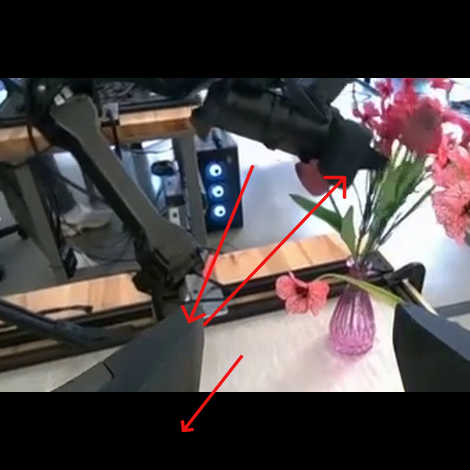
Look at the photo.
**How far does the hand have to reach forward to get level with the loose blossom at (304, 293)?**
approximately 18.0 cm

